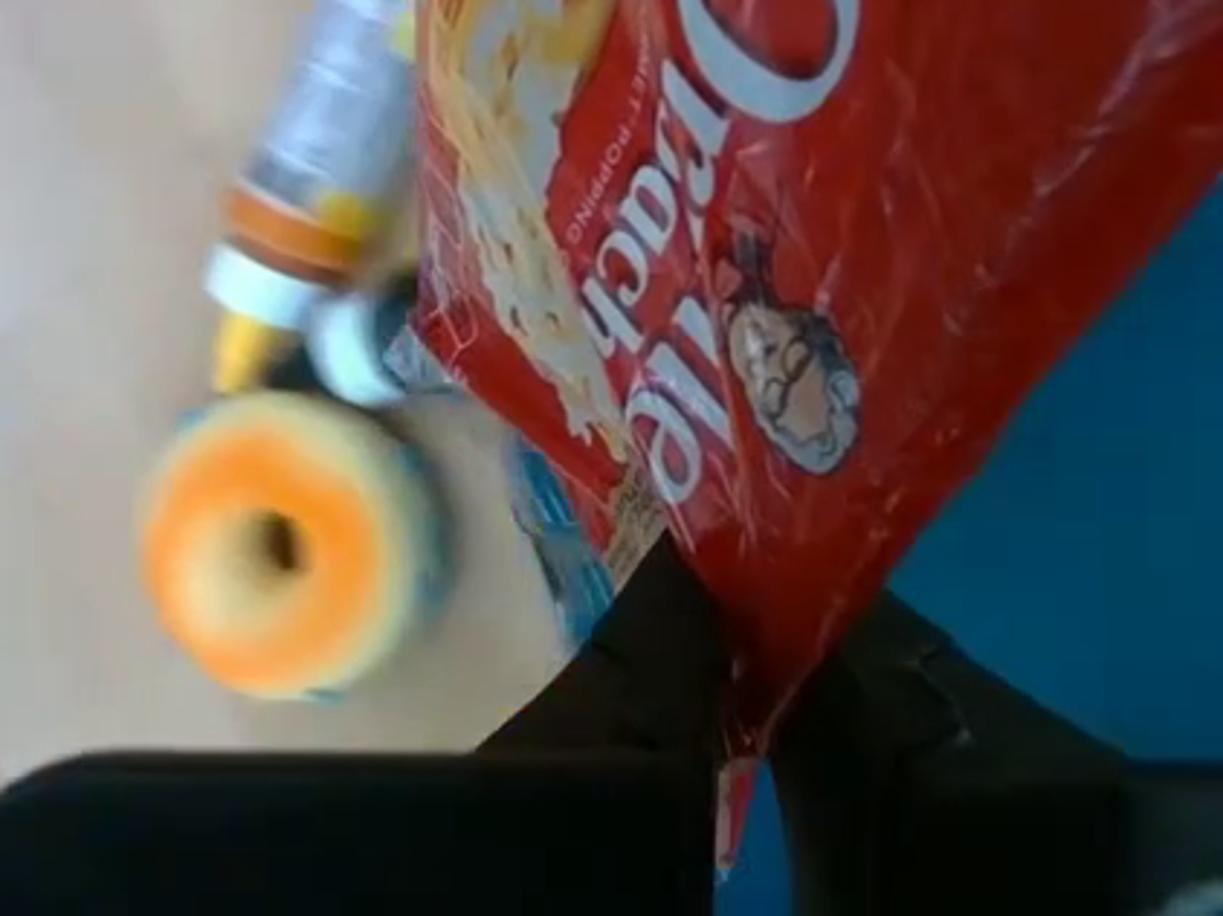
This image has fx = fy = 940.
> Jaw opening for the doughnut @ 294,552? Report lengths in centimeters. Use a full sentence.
The physical width of the doughnut @ 294,552 comes out to 8.1 cm.
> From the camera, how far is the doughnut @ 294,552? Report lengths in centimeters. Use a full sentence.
Measured from the camera, the doughnut @ 294,552 is 25.5 cm away.
